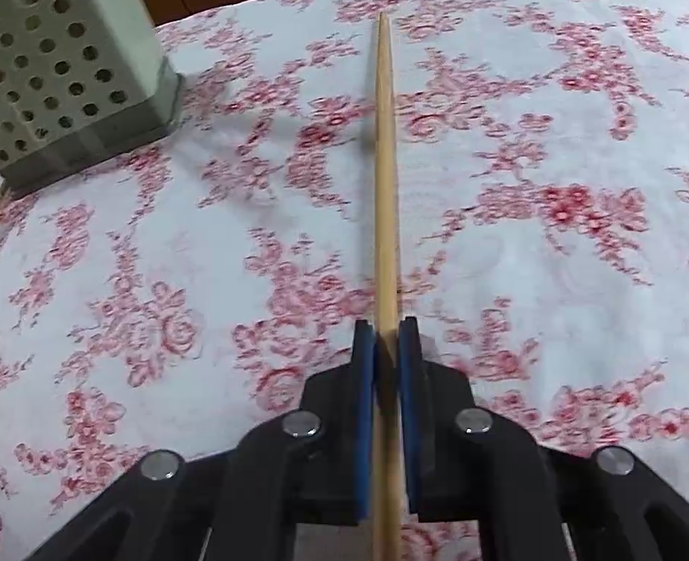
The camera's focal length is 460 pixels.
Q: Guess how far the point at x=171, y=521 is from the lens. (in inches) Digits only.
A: 2.5
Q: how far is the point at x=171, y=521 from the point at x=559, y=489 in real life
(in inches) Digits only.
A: 2.6
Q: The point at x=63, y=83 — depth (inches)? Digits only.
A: 7.0
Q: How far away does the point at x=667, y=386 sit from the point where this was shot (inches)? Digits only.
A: 4.1
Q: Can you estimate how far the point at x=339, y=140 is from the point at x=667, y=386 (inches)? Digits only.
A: 6.0
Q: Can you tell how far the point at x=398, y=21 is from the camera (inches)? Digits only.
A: 9.0
